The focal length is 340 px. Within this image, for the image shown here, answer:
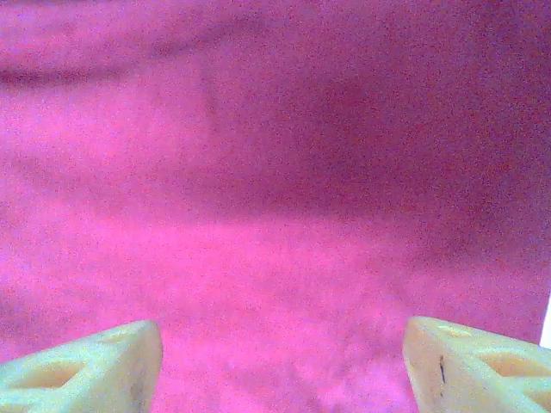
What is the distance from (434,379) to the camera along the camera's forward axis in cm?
7.7

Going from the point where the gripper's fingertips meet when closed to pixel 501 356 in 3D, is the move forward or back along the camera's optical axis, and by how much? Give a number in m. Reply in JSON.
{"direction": "back", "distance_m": 0.022}

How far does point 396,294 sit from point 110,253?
152 millimetres

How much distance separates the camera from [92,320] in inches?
7.43

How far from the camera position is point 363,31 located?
158 mm

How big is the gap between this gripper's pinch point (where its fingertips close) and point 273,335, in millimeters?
81

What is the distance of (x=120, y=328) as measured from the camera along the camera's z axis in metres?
0.086

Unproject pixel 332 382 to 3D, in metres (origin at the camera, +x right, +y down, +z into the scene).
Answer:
(0.027, 0.086, 0.163)

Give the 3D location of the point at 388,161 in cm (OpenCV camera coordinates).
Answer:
(5.2, -2.1, 15.7)

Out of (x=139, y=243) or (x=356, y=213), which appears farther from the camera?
(x=139, y=243)

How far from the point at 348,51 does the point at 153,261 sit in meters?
0.146

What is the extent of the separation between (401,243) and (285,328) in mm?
70

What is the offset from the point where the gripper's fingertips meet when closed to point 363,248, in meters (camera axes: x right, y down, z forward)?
(0.039, -0.016, 0.066)

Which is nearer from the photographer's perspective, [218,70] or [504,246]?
[504,246]

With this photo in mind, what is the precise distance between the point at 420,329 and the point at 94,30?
215 millimetres

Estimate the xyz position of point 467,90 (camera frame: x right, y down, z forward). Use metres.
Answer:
(0.085, -0.052, 0.149)

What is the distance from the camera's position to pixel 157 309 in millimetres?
181

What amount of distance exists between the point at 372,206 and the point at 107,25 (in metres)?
0.173

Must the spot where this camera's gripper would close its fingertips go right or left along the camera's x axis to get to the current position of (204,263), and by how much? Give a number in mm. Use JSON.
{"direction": "left", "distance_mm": 39}

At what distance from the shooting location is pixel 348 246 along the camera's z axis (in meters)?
0.161

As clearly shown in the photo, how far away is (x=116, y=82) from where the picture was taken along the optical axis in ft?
0.601

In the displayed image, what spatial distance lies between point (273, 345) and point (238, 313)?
2.3 cm

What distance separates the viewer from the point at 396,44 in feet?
0.509

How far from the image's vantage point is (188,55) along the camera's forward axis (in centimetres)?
17.5
